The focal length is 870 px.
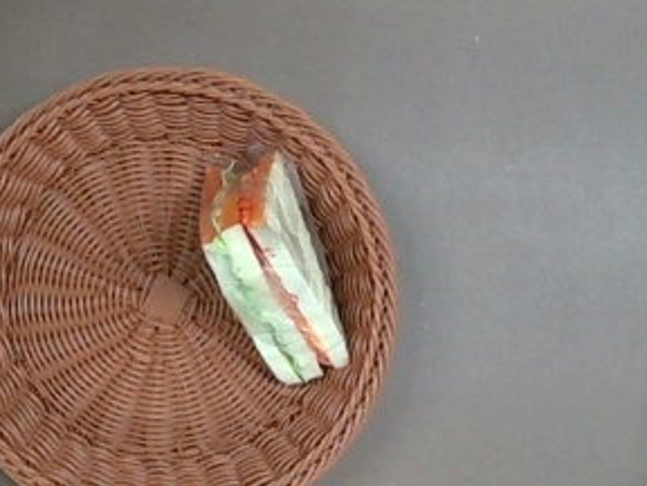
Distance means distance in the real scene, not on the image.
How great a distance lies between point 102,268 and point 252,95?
0.15 metres

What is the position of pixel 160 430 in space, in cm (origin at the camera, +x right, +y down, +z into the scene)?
(-11.0, 12.6, 57.2)

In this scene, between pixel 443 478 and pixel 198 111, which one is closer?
pixel 198 111

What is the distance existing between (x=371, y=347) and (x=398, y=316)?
62 millimetres

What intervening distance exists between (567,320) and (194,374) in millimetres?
260

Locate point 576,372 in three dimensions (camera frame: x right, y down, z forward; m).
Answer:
(0.174, 0.091, 0.624)

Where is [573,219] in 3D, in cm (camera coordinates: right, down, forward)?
(16.9, -1.4, 62.6)

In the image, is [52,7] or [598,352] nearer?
[52,7]

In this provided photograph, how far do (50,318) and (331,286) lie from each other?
0.19 meters

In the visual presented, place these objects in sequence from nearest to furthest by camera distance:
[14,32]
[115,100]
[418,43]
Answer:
[115,100] → [14,32] → [418,43]

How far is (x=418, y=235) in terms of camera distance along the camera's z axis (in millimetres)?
611

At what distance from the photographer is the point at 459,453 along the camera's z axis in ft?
2.01

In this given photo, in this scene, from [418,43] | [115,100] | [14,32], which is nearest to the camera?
[115,100]

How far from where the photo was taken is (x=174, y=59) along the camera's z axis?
1.937 ft

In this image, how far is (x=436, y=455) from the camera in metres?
0.61

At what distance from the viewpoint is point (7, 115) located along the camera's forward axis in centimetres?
57.4

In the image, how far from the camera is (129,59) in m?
0.59

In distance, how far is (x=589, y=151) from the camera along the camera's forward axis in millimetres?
628

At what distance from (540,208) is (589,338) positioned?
0.10 metres

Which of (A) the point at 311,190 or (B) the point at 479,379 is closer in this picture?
(A) the point at 311,190

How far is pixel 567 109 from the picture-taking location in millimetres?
627

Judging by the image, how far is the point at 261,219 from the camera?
465 mm

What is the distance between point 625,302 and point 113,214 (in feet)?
1.17
